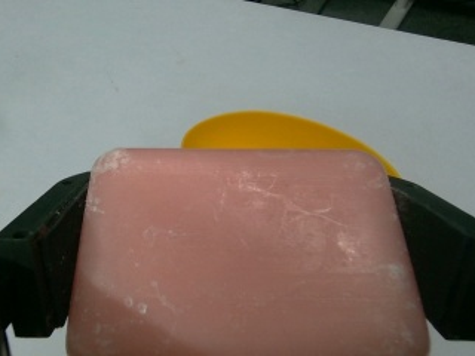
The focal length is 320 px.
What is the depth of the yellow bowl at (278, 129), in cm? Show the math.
Physical span: about 10.5 cm
Opposite edges: (194, 125), (375, 150)
Span in the image = sqrt((375 - 194)^2 + (150 - 125)^2) = 183 px
Depth = focal length * physical span / span in the image = 320 * 10.5 / 183 = 18.4 cm
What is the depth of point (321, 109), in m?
0.269
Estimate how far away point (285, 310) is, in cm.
6.2
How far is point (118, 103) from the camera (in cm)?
30.9
